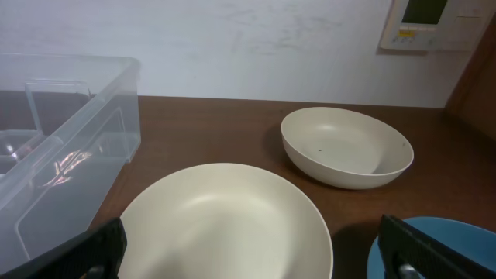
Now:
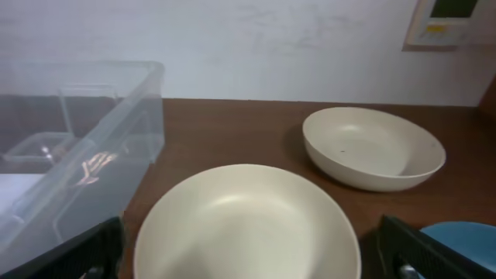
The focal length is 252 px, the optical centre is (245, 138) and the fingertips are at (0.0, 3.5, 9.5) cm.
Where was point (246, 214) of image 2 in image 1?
[223, 213]
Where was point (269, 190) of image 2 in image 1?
[246, 189]
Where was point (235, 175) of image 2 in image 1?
[212, 174]
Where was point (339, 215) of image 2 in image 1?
[315, 213]
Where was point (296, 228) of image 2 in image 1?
[272, 227]
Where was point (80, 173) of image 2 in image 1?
[51, 172]
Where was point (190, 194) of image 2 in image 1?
[165, 194]
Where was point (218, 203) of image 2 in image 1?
[195, 203]
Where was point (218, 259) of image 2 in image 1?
[195, 260]
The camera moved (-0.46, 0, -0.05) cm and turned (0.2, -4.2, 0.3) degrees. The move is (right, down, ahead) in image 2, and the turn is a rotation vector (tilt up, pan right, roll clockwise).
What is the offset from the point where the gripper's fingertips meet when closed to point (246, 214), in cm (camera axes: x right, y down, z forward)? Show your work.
In image 1: (223, 213)
Lens distortion: small
Without the rotation = (223, 213) rotated by (-0.2, 4.2, -0.3) degrees = (242, 214)
Shift in x = 242 - 246 = -4 px, too small to triangulate
Depth by eye ~ 31.6 cm
Right of the camera = (x - centre x) * depth / focal length = (246 - 245) * 31.6 / 252 = 0.1 cm
Down from the camera = (y - centre y) * depth / focal length = (214 - 138) * 31.6 / 252 = 9.5 cm
From the fingertips = (right, down, depth) - fingertips = (0.1, 9.5, 31.6) - (0.0, 3.5, 9.5) = (0.1, 6.0, 22.1) cm
Would the fingertips close on that exact spot? no
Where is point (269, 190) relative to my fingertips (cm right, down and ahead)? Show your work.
In image 1: (246, 189)
Lens distortion: small
Without the rotation = (246, 189) rotated by (-0.2, 4.2, -0.3) degrees = (265, 190)
Shift in x = 265 - 269 = -4 px, too small to triangulate
Depth by eye ~ 32.0 cm
Right of the camera = (x - centre x) * depth / focal length = (269 - 245) * 32.0 / 252 = 3.0 cm
Down from the camera = (y - centre y) * depth / focal length = (190 - 138) * 32.0 / 252 = 6.6 cm
From the fingertips = (right, down, depth) - fingertips = (3.0, 6.6, 32.0) - (0.0, 3.5, 9.5) = (3.0, 3.1, 22.5) cm
Would the fingertips close on that exact spot? no
